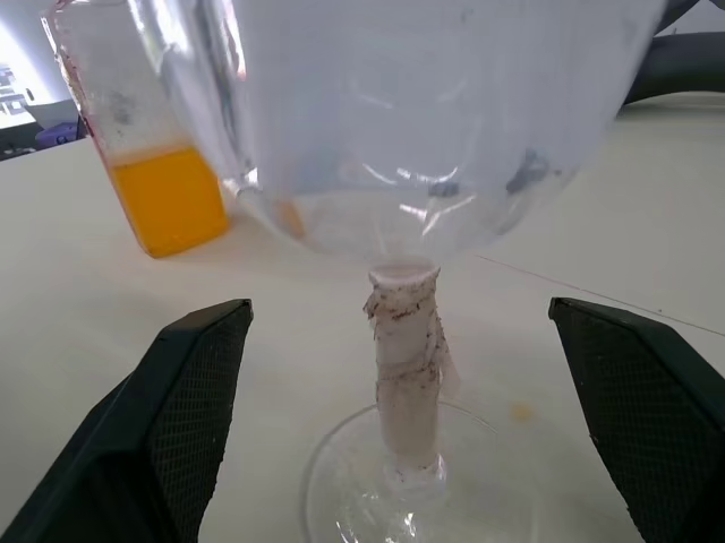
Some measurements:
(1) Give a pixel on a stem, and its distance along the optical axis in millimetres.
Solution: (407, 372), 93 mm
